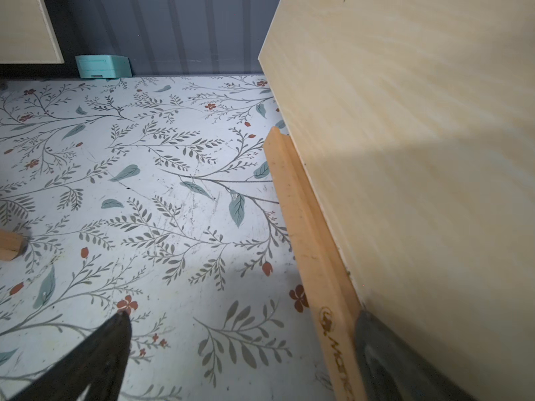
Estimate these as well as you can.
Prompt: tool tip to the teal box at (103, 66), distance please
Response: Roughly 41.9 cm.

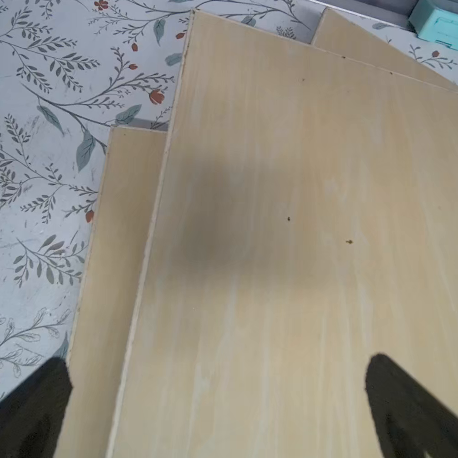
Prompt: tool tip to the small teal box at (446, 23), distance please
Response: Roughly 42.6 cm.

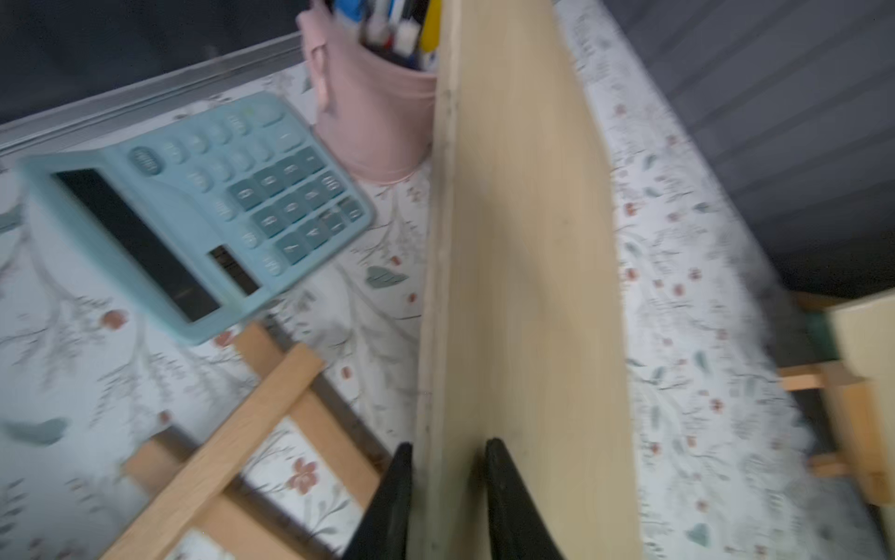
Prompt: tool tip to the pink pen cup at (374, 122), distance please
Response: Roughly 17.6 cm.

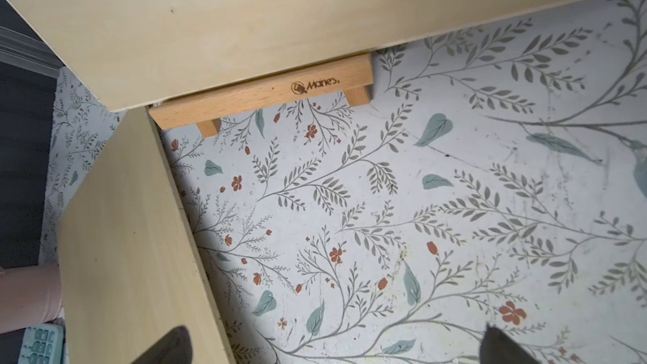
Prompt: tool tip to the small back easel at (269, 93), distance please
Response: Roughly 18.3 cm.

